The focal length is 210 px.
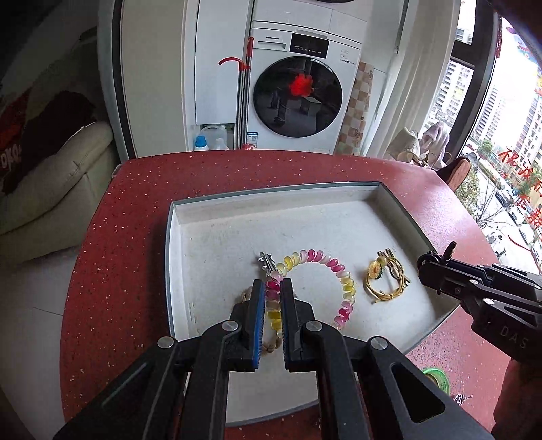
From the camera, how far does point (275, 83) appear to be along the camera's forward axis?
87.9 cm

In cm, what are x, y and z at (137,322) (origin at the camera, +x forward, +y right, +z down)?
(15.5, -12.9, 8.6)

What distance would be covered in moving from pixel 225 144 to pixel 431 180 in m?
1.058

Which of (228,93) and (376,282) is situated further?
(228,93)

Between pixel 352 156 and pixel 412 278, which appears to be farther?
pixel 352 156

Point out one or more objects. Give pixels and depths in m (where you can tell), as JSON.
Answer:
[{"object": "grey tray", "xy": [172, 237], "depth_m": 0.192}, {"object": "yellow flower hair tie", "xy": [384, 278]}, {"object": "small silver charm", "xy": [461, 398]}, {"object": "silver clip", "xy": [265, 261], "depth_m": 0.206}]

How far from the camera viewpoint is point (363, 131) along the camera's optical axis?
1.217m

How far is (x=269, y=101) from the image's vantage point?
3.149ft

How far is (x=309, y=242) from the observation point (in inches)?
9.23

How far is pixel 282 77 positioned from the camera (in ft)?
2.813

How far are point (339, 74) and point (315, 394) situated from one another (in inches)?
50.15

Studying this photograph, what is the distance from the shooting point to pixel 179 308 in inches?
6.17

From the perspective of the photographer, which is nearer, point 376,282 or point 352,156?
point 376,282

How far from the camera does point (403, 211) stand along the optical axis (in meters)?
0.252

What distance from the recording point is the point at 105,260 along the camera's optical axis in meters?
0.188

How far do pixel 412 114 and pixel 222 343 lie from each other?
4.141 ft

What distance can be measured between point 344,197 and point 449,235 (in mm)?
233

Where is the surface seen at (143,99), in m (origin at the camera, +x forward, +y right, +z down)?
(0.590, -0.517, -0.526)
